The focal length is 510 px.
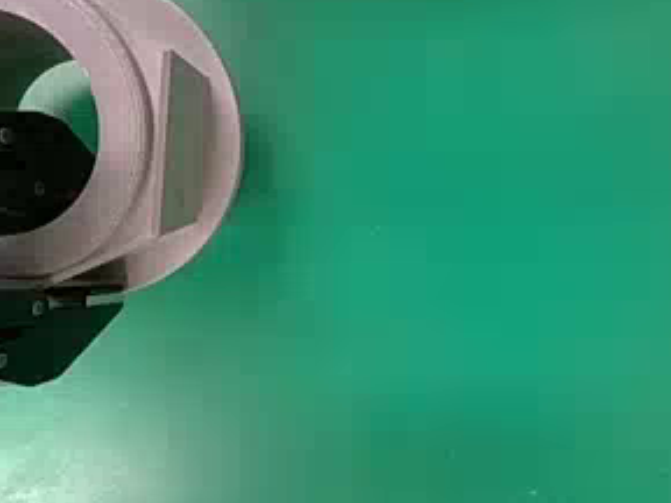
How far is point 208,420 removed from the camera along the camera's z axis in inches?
8.91

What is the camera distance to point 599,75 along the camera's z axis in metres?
0.241

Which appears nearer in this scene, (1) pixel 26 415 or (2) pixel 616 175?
(1) pixel 26 415

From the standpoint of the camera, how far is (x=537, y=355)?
24.2 centimetres

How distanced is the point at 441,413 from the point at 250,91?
0.568 ft

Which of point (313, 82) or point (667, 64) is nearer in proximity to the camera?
point (313, 82)

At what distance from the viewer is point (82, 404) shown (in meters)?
0.223

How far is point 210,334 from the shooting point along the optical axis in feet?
0.744

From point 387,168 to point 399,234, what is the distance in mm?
31

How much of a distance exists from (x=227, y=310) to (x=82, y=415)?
0.080 m

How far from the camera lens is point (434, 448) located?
0.776 feet

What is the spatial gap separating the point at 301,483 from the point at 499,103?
0.650 feet

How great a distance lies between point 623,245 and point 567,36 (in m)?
0.104

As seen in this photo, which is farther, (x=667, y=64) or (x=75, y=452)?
(x=667, y=64)

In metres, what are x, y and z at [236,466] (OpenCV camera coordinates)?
(-0.045, 0.098, 0.227)

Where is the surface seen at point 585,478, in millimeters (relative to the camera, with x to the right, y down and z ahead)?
(121, 110, 245)

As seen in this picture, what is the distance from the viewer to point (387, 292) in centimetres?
23.5

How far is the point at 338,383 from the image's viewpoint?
233 millimetres

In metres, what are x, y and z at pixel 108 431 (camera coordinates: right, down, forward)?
(-0.102, 0.081, 0.223)

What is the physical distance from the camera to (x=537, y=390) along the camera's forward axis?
24.2 cm

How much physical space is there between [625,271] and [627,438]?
0.271 ft
